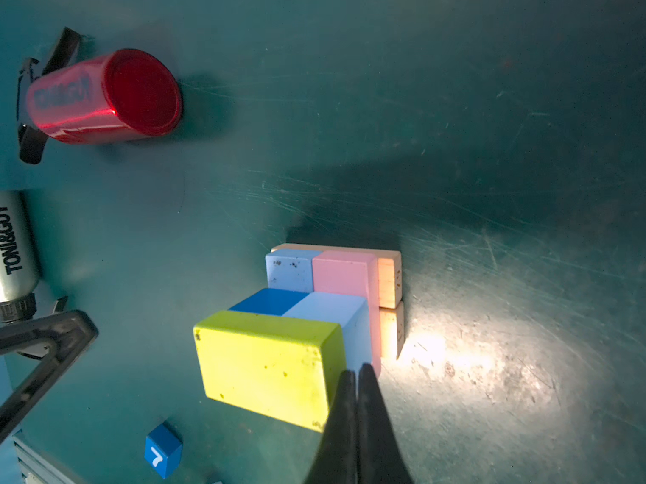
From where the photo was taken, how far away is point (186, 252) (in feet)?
0.771

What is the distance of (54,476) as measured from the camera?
0.492m

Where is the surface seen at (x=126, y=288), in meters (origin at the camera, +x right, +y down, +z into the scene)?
(-0.182, 0.039, 0.290)

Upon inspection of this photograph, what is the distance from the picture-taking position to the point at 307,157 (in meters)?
0.164

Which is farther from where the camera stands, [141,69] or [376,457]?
[141,69]

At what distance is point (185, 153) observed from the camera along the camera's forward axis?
0.697 ft

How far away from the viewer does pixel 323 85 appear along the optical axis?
0.490 ft

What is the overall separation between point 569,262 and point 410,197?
7.2cm

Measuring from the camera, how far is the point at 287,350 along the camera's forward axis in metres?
0.099

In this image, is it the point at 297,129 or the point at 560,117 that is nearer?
the point at 560,117

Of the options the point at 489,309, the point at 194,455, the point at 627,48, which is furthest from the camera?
the point at 194,455

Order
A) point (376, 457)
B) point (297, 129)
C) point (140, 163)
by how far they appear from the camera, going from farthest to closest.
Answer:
point (140, 163)
point (297, 129)
point (376, 457)

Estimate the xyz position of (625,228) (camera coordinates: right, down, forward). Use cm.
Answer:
(11.8, -0.5, 10.1)

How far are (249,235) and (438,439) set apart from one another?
6.34 inches

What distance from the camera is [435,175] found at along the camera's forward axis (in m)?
0.131

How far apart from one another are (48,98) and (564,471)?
35.2 centimetres

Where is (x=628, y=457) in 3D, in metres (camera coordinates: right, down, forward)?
(0.132, 0.087, 0.118)

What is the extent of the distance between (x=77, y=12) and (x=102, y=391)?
1.165 feet

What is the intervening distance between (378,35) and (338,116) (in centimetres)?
4.0

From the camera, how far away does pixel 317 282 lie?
5.64 inches

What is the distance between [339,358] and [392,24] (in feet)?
0.455

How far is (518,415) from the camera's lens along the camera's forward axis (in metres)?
0.137

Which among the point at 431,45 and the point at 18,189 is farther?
the point at 18,189
